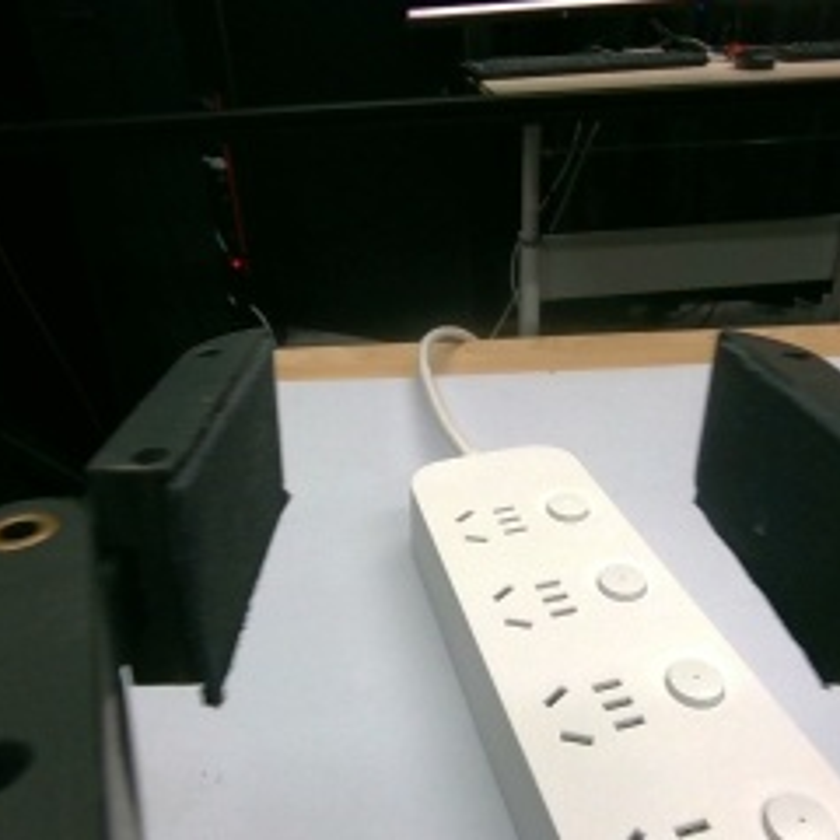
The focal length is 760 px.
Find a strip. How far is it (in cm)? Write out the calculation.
Location: (614, 645)
Edges: (498, 781), (704, 612)
Size in the image = √((704 - 498)² + (781 - 612)²) = 266 px
Actual size ≈ 7.6 cm
Depth = focal length · actual size / size in the image = 760 · 7.6 / 266 = 21.7 cm
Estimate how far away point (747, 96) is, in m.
1.045
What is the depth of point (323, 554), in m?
0.304
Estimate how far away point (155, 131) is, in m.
0.981
